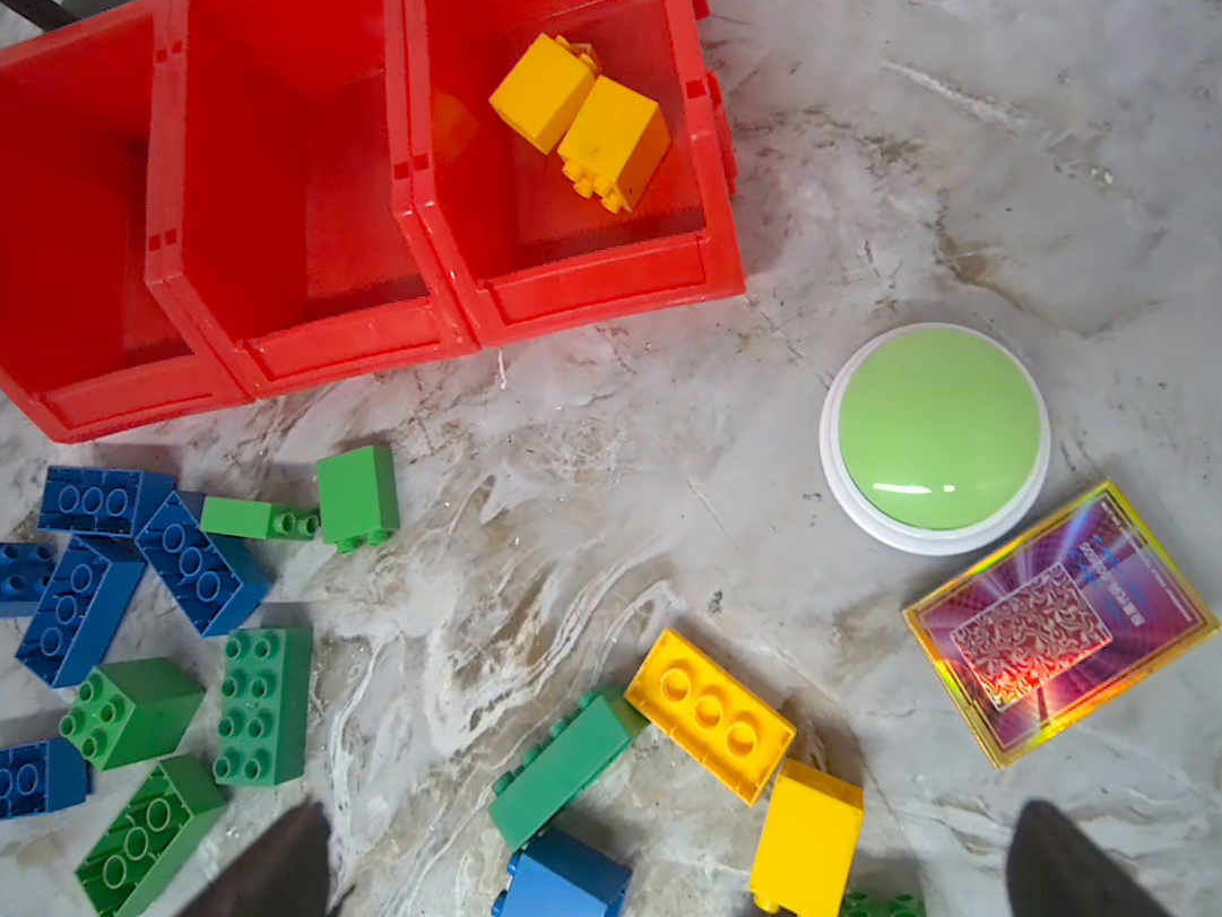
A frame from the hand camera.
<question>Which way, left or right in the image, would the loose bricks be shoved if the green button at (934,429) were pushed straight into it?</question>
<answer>left</answer>
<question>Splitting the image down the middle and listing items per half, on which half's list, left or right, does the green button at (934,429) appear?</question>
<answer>right</answer>
